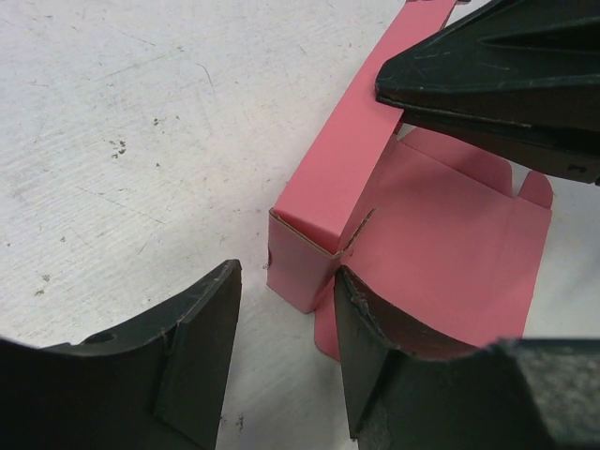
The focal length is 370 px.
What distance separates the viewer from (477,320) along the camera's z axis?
0.631 ft

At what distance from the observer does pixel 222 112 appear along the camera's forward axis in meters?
0.218

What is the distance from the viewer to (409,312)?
0.189 metres

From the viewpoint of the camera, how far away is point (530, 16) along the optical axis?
0.115 meters

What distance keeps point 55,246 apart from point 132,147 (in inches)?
2.51

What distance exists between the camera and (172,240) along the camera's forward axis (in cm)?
18.4

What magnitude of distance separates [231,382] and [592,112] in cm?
16.3

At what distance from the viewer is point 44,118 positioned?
0.197 meters

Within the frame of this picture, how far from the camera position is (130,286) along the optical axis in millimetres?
172

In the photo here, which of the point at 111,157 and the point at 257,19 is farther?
the point at 257,19

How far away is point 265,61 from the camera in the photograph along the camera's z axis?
23.9cm

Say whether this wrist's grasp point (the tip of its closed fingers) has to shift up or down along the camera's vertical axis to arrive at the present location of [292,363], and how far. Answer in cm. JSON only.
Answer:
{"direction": "down", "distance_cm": 4.5}

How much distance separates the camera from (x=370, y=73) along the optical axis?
0.140 m

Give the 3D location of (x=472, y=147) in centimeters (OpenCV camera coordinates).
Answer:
(11.0, -5.1, 23.1)

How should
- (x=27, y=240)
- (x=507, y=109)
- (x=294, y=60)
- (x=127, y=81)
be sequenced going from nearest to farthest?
(x=507, y=109), (x=27, y=240), (x=127, y=81), (x=294, y=60)

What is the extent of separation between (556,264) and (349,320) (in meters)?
0.179

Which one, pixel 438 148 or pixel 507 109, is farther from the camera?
pixel 438 148

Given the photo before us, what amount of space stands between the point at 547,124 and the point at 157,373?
4.96 inches

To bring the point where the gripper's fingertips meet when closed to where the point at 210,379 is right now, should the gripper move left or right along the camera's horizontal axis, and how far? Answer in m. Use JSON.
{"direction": "left", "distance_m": 0.020}

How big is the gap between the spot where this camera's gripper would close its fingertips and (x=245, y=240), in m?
0.048

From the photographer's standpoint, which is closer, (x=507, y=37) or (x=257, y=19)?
(x=507, y=37)

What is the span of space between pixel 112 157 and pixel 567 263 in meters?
0.267

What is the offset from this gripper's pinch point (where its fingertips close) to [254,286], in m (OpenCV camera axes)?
(-0.016, 0.011, 0.033)

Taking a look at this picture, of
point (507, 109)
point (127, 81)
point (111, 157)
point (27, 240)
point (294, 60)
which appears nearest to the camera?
point (507, 109)

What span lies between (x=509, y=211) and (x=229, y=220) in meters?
0.168

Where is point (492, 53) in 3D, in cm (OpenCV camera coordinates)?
(6.2, -5.6, 11.6)

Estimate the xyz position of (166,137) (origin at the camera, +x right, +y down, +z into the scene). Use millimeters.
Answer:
(-74, -51, 206)
